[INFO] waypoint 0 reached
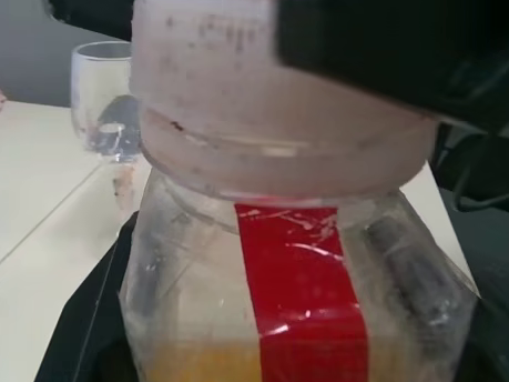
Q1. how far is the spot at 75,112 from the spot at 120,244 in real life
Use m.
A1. 0.267 m

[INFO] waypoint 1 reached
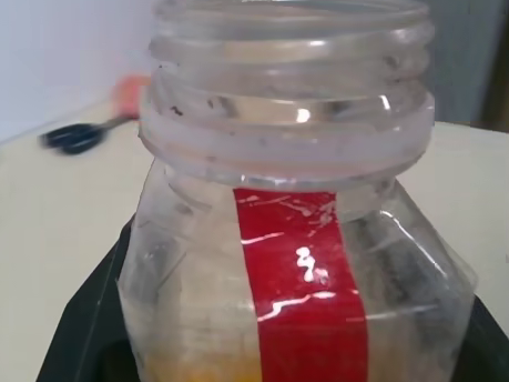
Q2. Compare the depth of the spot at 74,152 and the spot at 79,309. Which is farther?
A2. The spot at 74,152

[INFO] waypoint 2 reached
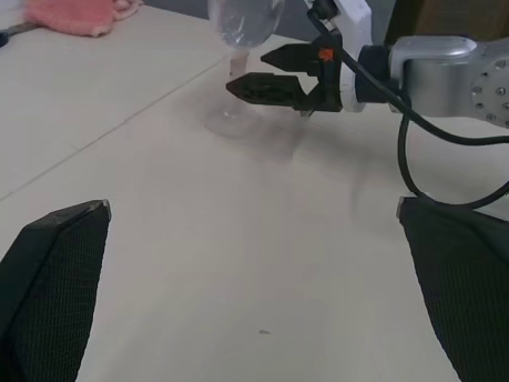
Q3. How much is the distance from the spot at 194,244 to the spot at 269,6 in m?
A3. 0.209 m

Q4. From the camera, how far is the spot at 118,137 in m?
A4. 0.419 m

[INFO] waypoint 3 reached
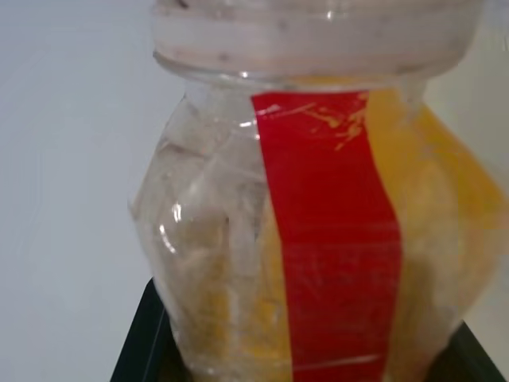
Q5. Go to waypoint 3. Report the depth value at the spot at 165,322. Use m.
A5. 0.064 m

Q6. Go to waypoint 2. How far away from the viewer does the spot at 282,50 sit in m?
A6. 0.389 m

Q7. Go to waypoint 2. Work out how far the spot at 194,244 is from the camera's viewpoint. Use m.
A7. 0.311 m

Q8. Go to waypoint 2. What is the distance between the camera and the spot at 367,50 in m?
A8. 0.352 m

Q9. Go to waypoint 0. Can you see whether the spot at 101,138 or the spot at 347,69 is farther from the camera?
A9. The spot at 101,138

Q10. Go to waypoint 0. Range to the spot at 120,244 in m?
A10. 0.072 m

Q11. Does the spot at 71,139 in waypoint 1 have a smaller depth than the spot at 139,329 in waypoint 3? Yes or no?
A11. No

